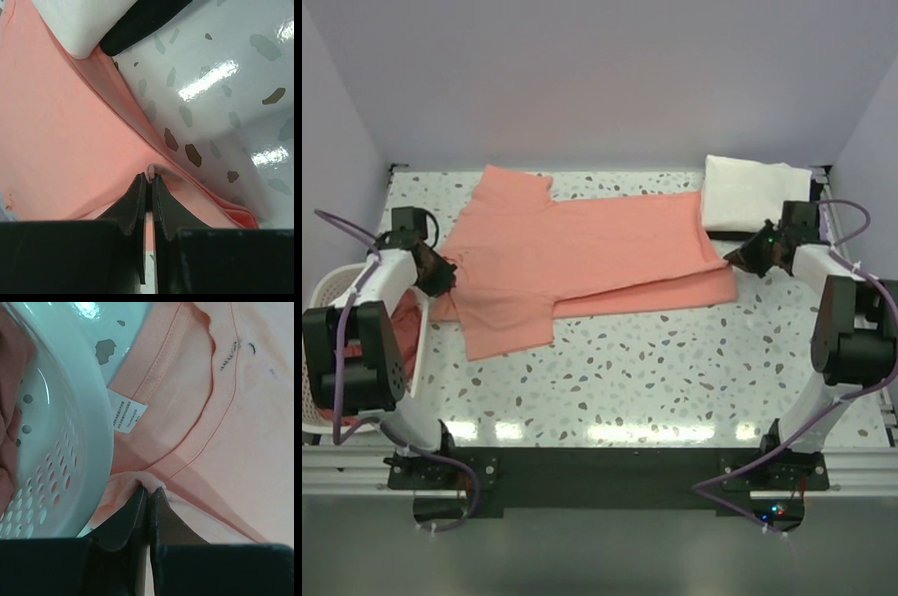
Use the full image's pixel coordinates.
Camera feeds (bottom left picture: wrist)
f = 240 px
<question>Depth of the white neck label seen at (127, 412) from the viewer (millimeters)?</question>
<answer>179 millimeters</answer>
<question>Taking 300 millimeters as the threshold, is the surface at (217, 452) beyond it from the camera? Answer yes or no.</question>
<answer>No</answer>
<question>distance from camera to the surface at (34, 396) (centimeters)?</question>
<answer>16 centimeters</answer>
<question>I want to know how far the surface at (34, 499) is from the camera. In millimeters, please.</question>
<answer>149 millimeters</answer>
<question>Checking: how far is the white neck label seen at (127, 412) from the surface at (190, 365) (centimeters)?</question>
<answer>6 centimeters</answer>
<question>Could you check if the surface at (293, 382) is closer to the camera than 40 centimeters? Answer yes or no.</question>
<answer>Yes</answer>
